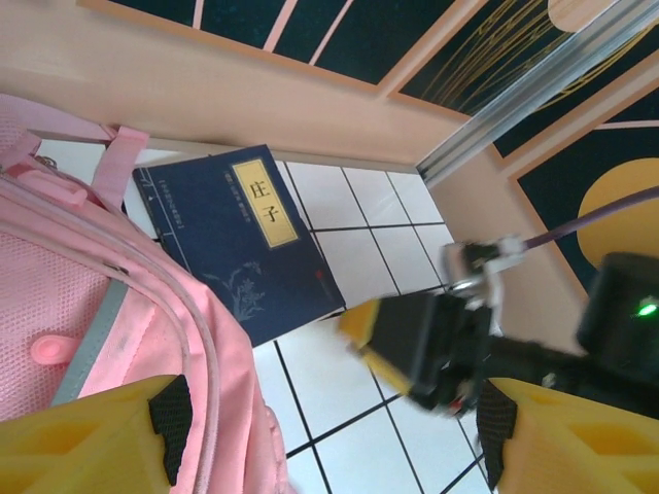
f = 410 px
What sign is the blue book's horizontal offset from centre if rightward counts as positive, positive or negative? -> negative
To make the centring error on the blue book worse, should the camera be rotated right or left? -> right
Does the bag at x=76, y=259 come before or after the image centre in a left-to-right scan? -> before
